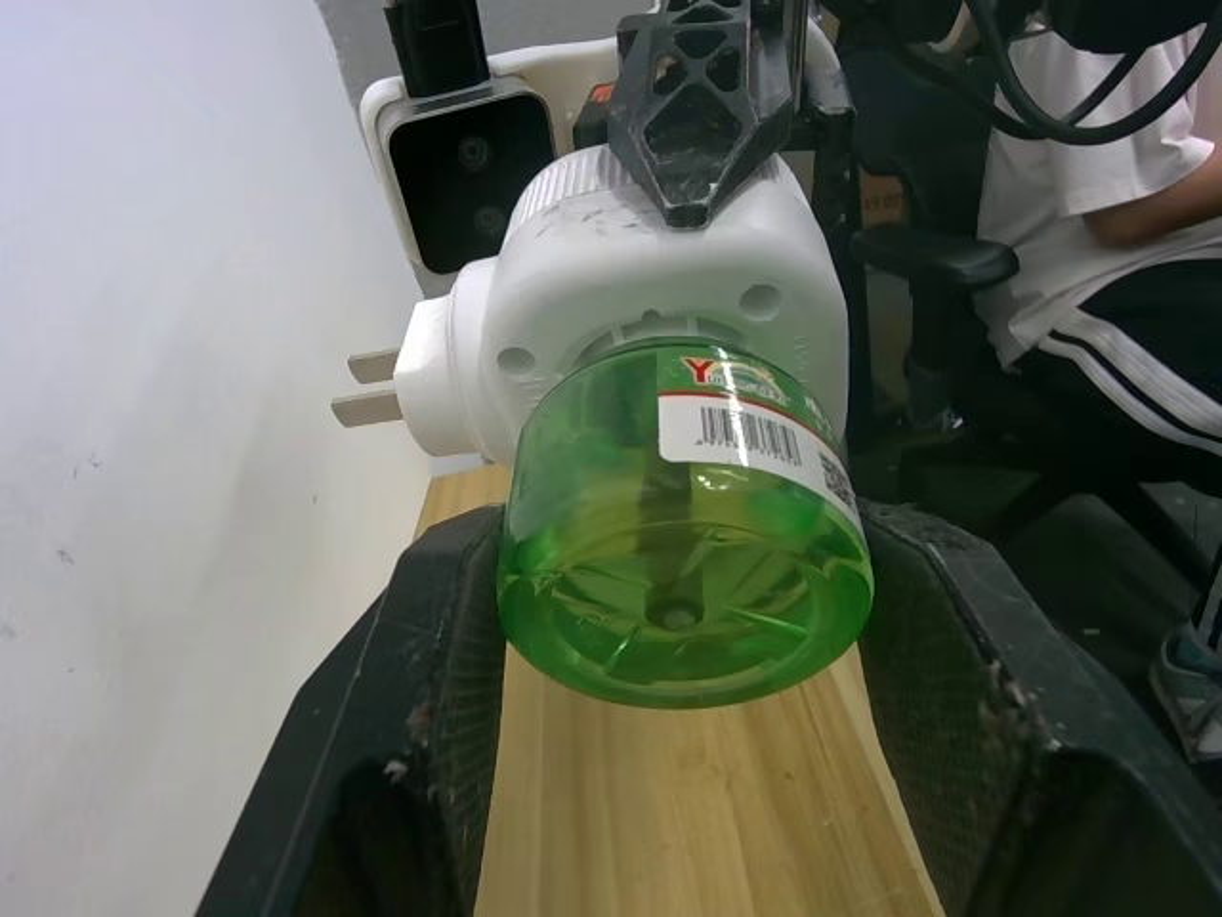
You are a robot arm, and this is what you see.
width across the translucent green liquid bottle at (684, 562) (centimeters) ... 3.9
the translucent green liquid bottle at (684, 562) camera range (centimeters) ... 7.9
